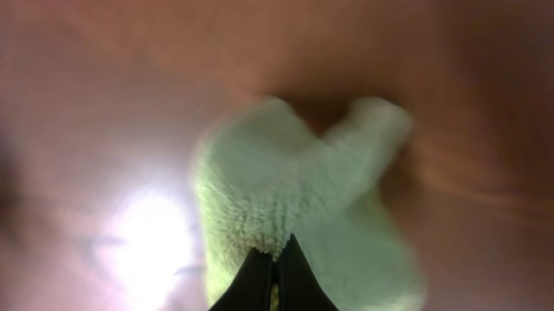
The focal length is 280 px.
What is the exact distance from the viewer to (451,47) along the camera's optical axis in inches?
12.04

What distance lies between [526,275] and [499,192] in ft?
0.338

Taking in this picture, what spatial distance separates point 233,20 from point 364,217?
26.1 centimetres

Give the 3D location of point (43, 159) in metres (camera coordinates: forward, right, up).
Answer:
(0.311, -0.258, -0.006)

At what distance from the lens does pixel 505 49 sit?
0.306m

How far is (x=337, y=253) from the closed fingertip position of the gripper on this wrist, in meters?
0.246

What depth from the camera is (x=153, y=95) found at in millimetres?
307

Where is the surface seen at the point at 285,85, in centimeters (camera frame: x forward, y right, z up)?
(30.7, 1.2, 7.6)

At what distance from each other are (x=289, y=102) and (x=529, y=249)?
32.2 centimetres

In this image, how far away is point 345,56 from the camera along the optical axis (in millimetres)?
306

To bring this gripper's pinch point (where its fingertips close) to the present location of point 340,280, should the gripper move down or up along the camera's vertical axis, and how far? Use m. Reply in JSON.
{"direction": "down", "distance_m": 0.109}

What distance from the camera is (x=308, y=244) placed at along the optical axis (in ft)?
1.038

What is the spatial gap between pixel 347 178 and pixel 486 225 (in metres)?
0.170

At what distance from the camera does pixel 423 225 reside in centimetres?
31.7

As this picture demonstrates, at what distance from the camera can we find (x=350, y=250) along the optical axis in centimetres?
31.7

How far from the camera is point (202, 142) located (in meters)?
0.311

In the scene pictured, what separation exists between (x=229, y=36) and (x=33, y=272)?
0.349 m

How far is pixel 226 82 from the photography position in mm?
307

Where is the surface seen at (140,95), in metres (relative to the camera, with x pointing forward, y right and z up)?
(0.307, -0.147, 0.065)

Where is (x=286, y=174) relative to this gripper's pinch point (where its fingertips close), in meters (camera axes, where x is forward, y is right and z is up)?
(0.216, 0.013, 0.013)

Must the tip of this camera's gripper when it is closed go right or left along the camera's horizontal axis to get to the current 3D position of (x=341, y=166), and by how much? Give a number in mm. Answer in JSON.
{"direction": "right", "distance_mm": 74}

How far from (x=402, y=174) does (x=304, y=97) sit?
0.140m
